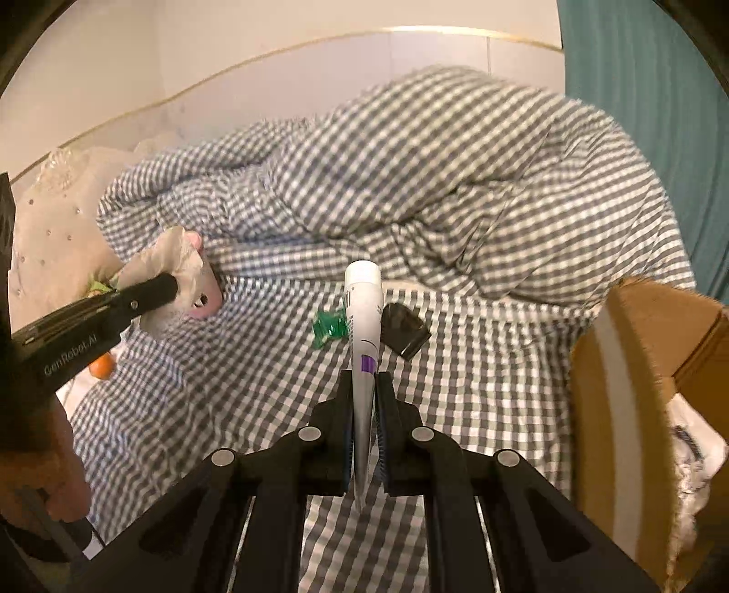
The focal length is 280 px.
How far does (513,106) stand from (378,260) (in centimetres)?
31.4

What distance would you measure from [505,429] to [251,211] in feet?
1.504

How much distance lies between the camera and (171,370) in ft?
1.127

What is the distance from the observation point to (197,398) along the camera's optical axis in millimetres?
301

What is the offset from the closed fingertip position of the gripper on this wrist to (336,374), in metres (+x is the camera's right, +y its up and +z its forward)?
(-0.034, -0.045, 0.198)

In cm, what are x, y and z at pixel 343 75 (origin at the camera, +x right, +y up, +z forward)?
(-8.9, 96.2, 88.2)

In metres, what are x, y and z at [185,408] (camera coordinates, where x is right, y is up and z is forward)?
(-0.232, -0.133, 0.292)

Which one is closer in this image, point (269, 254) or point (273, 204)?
point (273, 204)

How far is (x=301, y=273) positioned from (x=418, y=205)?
22.0 centimetres

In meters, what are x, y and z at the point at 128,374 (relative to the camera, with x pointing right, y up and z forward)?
(-0.396, -0.114, 0.337)

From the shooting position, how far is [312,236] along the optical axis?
1.397 feet

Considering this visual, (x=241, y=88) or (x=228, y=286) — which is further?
(x=241, y=88)

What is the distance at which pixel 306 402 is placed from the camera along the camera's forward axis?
301 mm

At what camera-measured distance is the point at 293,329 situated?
0.389m

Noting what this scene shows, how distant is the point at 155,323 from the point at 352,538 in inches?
9.16

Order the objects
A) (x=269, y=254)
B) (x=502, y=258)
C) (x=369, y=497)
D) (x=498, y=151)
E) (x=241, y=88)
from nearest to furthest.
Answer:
(x=369, y=497) < (x=498, y=151) < (x=502, y=258) < (x=269, y=254) < (x=241, y=88)

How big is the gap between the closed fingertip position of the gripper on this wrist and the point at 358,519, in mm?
170

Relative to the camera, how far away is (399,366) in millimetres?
328

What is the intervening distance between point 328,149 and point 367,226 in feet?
0.419

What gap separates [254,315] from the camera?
0.422m

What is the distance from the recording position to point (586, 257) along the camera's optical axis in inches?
11.06

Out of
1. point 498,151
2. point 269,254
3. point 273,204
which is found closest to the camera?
point 498,151

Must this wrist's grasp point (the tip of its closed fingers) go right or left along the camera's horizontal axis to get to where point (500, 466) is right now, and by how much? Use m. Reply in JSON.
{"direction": "right", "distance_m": 0.032}

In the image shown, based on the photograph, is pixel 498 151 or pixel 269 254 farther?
pixel 269 254

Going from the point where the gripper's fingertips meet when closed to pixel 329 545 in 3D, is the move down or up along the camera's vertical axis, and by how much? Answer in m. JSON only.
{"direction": "down", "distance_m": 0.174}

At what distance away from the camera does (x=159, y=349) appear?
372 mm

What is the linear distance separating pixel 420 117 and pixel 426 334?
0.884ft
